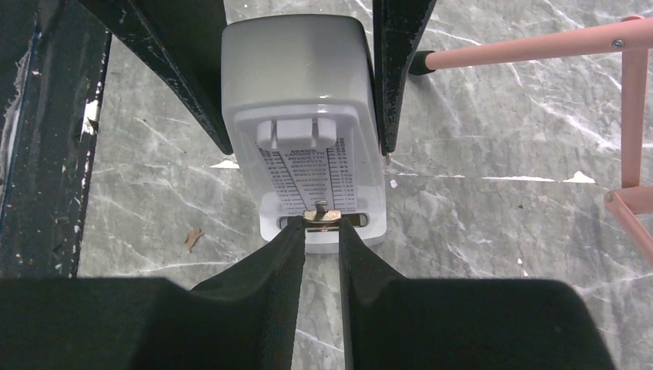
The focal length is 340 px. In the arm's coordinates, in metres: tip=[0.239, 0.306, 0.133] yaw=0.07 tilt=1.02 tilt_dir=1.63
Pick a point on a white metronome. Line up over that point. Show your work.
White metronome: pixel (298, 103)
Where the gripper would land: (320, 225)
Offset right in the image: about -0.003 m
Offset up in the image: about 0.029 m
Image right, in the arm's axes = (cos(yaw), sin(yaw)) = (cos(0.07), sin(0.07)) = (0.998, 0.070)
Image up, in the arm's axes = (-sin(yaw), cos(yaw)) = (-0.070, 0.998)
Move = offset right * image right + offset up * image up = -0.003 * (0.998, 0.070) + 0.029 * (-0.070, 0.998) = (-0.005, 0.029) m
New position = tip + move = (0.239, 0.306) + (-0.005, 0.029) = (0.234, 0.335) m
Distance to move = sqrt((-0.005)^2 + 0.029^2) = 0.029 m
Lined up before the move (within 0.02 m)? 0.029 >= 0.02, so no
